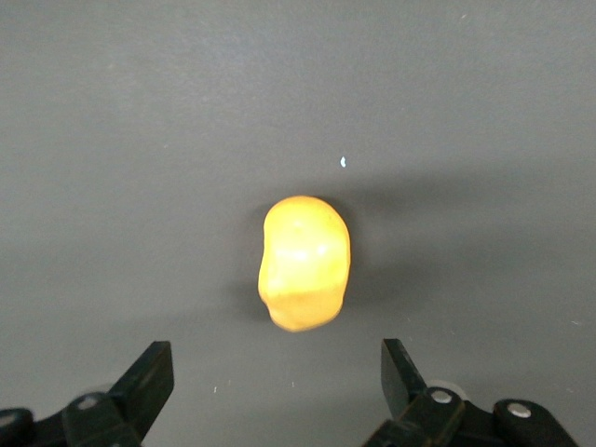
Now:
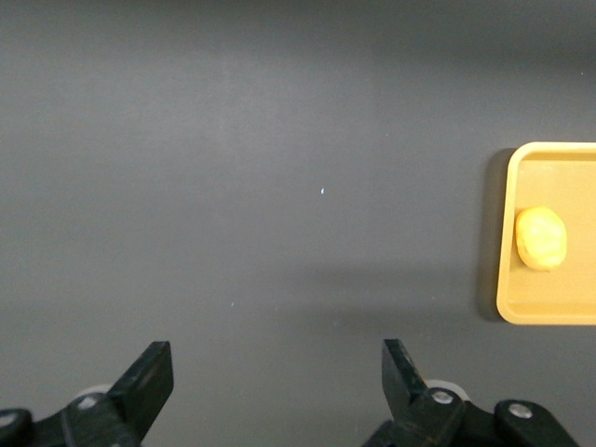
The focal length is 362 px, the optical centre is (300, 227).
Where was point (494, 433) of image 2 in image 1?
on the gripper
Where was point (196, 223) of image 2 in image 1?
[115, 267]
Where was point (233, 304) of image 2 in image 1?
[216, 391]
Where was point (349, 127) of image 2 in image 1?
[379, 17]
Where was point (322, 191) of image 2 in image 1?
[342, 162]
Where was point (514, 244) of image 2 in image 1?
out of view
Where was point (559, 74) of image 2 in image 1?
out of view
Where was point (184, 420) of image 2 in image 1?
out of view
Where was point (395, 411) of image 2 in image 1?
on the gripper
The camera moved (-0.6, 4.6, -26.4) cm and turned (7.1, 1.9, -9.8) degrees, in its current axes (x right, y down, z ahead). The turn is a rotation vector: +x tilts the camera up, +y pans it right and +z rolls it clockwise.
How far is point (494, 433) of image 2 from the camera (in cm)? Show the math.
Match in image 1: it moves with the camera, so can't triangulate
Depth by eye: about 9.7 cm
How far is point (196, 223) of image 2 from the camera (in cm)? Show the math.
Match in image 1: (115, 267)
Lens distortion: small
With the camera's turn undone = (115, 267) rotated by (-7.1, -1.9, 9.8) degrees = (88, 280)
Disparity in x = 88 - 196 = -108 px
Pixels from centre = 88 - 300 = -212 px
Depth = (focal length * move right - pixels from centre * move ahead) / disparity = (362 * (-0.6) - (-212) * (-26.4)) / (-108) = (-217.2 - 5596.8) / (-108) = -5814 / (-108) = 53.8 cm
